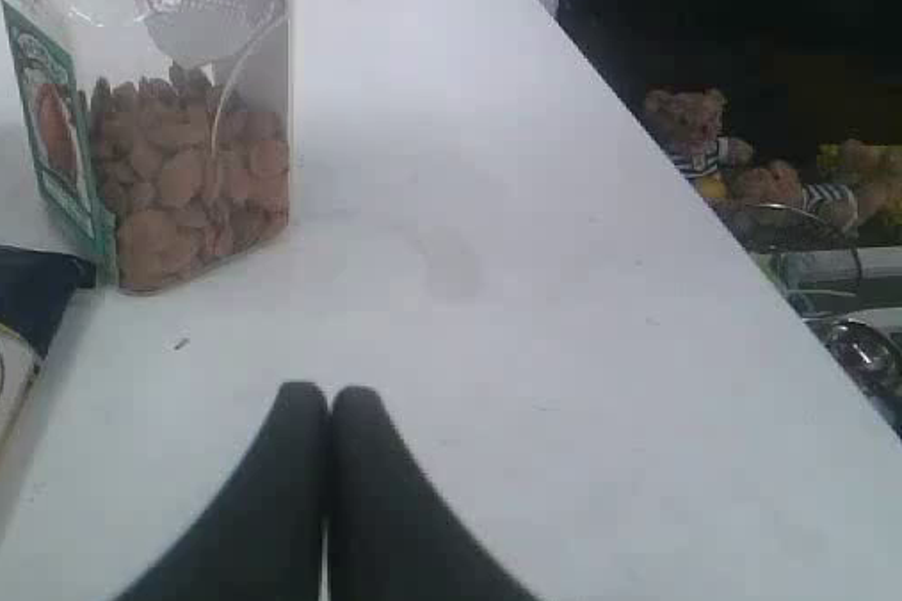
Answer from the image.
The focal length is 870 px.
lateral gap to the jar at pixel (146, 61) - Left by 6.2 centimeters
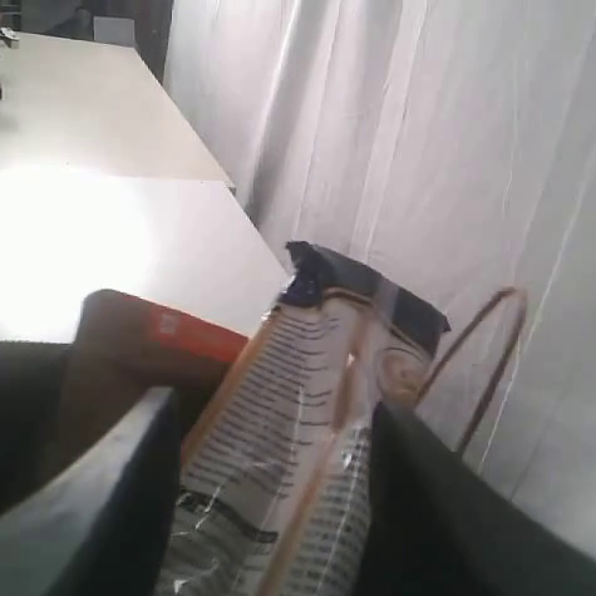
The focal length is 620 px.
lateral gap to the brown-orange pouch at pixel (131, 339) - Left by 5.5 centimeters
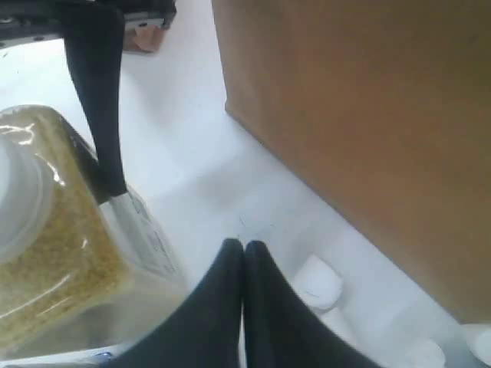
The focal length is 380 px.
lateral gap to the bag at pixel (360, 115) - Right by 4.6 centimeters
